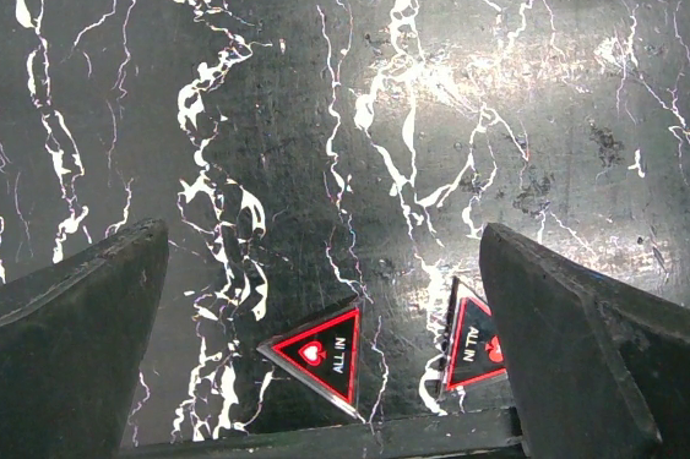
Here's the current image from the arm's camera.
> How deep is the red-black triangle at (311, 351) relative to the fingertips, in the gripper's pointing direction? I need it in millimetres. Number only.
35
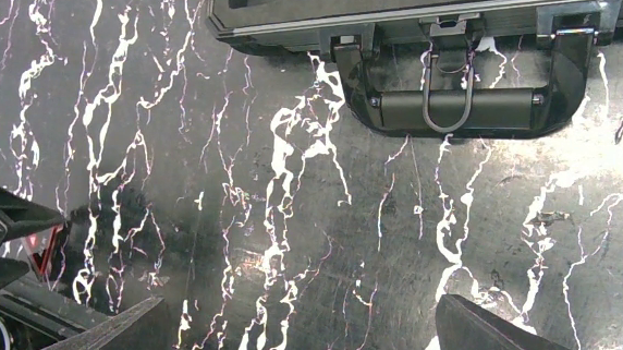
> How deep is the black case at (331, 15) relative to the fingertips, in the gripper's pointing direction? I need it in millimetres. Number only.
199
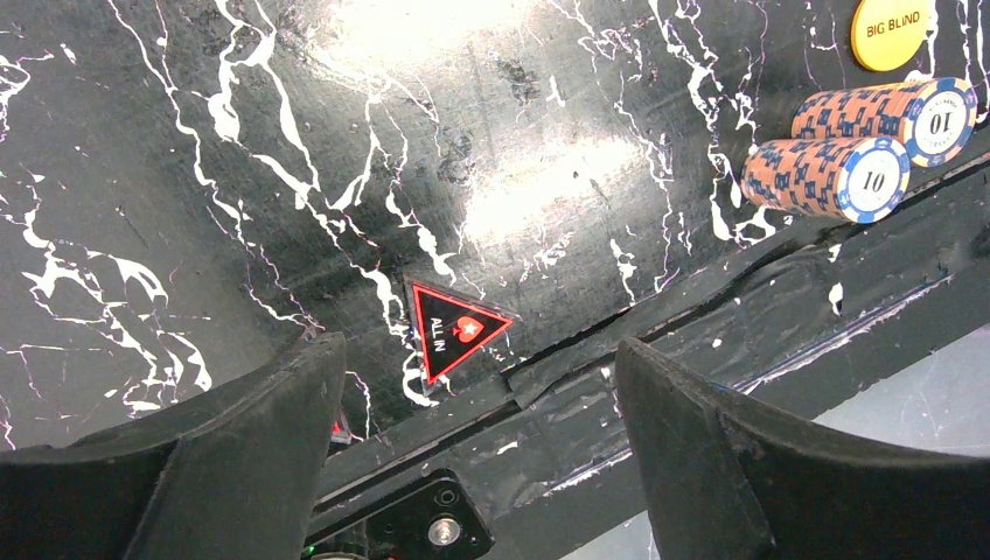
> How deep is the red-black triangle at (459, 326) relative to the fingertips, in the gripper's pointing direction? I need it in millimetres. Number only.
78
